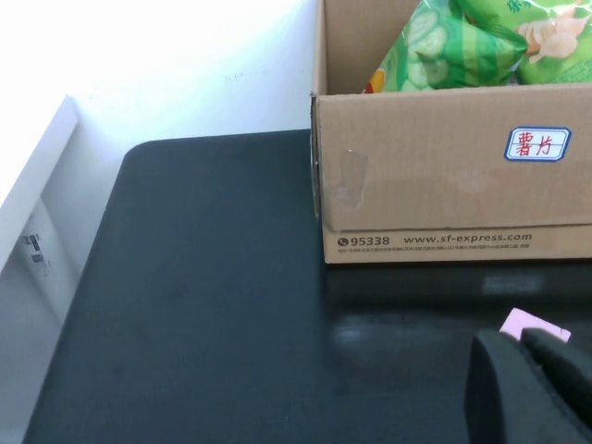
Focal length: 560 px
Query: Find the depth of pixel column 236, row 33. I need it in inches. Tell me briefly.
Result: 22.5 inches or so.
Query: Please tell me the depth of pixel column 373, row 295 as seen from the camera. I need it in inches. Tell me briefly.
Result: 16.2 inches.
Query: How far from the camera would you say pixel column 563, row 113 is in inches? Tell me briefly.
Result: Around 13.5 inches.
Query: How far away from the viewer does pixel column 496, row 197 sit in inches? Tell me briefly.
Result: It's about 15.2 inches away.
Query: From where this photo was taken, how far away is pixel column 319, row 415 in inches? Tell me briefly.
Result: I'd estimate 13.4 inches.
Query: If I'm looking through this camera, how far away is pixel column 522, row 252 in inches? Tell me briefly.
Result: Its depth is about 16.6 inches.
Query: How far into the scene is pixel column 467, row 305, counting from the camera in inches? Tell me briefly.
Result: Estimated at 15.7 inches.
